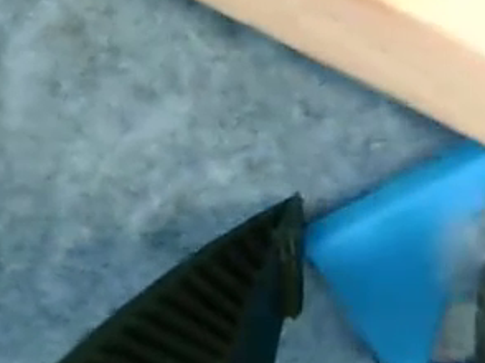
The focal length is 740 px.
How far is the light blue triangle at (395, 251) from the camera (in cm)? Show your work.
Physical span ≈ 2.1 cm
Edge pixels: (314, 222), (446, 270)
Apparent span = √((446 - 314)² + (270 - 222)²) = 140 px
Distance from the camera = focal length · physical span / apparent span = 740 · 2.1 / 140 = 11.1 cm
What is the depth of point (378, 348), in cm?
12.1
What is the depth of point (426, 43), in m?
0.101
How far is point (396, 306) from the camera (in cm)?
11.7
